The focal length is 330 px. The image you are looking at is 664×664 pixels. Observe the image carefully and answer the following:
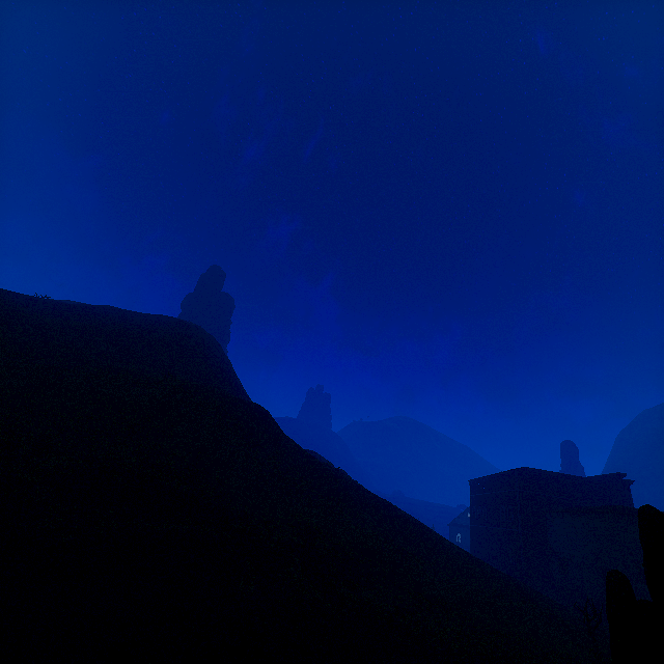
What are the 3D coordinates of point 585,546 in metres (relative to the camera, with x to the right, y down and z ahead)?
(21.67, 18.30, 28.36)

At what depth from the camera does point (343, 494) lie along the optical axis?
2709 cm

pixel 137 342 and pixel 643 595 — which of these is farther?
pixel 137 342

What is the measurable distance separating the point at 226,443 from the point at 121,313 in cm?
2807

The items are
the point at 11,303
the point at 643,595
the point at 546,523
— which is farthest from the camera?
the point at 546,523

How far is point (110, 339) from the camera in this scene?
1228 inches

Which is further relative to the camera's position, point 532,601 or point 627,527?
point 627,527

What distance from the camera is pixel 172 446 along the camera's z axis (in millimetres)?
18516

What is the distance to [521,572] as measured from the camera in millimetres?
33812

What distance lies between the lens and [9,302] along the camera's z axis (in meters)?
31.3

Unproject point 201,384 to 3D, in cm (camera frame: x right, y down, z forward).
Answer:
(-1148, 462, 2928)

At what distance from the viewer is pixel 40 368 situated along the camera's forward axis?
68.1ft

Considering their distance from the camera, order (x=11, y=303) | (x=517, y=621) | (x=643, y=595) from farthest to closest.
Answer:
(x=11, y=303) > (x=643, y=595) > (x=517, y=621)

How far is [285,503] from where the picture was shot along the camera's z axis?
2241 centimetres

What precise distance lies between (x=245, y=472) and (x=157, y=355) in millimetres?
17260

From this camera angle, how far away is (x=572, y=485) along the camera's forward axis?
37.1m

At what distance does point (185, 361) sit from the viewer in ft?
119

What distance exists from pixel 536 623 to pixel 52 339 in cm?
3605

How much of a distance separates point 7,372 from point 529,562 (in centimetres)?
4665

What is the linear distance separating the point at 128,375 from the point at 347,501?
19.0 metres

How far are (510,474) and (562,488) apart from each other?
204 inches

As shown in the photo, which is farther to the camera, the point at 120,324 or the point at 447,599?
the point at 120,324

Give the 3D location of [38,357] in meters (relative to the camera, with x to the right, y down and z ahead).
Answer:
(-19.78, 1.72, 22.41)
